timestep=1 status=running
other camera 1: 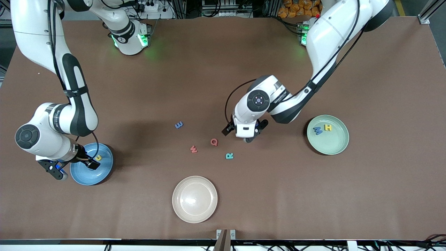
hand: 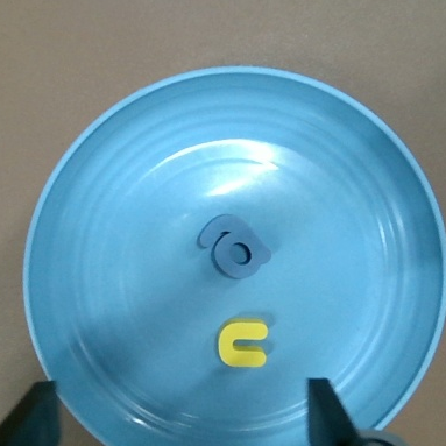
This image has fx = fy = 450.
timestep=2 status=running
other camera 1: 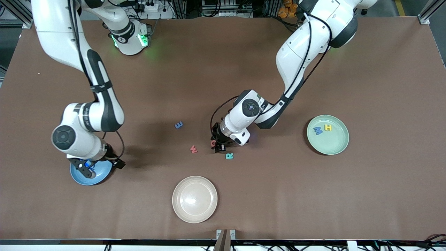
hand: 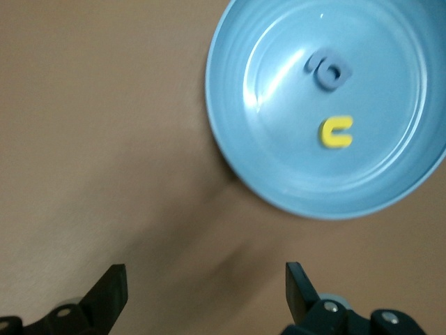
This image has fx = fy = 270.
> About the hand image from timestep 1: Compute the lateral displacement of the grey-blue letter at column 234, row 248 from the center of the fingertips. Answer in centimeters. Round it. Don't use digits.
Right: two centimetres.
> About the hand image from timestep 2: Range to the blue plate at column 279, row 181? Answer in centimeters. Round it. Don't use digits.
Twenty-one centimetres.
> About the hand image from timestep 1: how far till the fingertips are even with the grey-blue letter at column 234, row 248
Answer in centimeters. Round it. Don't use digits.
Six centimetres.
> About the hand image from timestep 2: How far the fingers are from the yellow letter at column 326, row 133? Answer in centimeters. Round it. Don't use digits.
Fourteen centimetres.
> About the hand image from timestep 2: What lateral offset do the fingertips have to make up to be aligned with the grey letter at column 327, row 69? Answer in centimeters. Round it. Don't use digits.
Right: nine centimetres.
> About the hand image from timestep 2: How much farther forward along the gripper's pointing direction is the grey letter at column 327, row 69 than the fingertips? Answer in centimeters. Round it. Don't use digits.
Six centimetres.
